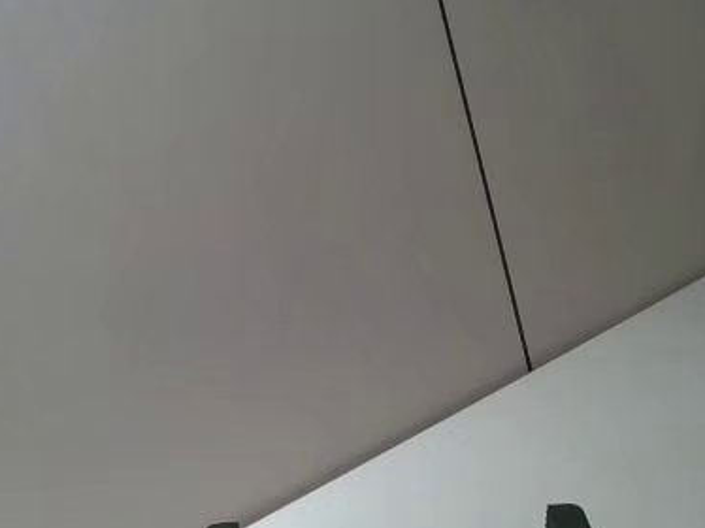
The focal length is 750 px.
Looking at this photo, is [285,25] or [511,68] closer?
[285,25]

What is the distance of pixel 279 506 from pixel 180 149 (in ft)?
0.901

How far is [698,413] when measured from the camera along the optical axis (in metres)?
0.521

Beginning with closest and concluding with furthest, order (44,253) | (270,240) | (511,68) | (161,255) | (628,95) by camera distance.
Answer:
(44,253) < (161,255) < (270,240) < (511,68) < (628,95)

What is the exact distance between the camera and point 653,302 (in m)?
0.721

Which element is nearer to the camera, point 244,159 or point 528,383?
point 244,159

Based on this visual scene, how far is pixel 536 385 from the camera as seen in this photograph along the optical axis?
625mm

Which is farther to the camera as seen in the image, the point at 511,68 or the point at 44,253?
the point at 511,68

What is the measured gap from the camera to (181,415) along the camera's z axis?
1.701ft

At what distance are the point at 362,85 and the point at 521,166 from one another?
0.530ft

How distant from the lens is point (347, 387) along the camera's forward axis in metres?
0.578

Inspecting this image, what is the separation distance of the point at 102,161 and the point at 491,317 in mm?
338

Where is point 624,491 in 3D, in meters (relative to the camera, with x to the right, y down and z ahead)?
(0.172, 0.144, 0.463)

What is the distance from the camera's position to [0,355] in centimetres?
46.0

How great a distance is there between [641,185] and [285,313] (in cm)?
36.9

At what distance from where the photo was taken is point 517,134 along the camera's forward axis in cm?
62.4

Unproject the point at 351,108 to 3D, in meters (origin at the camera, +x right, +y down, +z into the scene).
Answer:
(-0.001, -0.115, 0.554)

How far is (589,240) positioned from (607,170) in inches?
2.57

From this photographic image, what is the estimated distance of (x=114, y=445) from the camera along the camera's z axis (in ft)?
1.636

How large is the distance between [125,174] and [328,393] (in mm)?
221

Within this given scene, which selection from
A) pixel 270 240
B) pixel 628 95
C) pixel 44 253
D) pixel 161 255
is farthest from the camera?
pixel 628 95

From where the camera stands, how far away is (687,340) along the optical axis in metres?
0.627

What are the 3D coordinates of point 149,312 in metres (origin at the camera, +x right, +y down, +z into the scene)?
(-0.137, 0.033, 0.501)
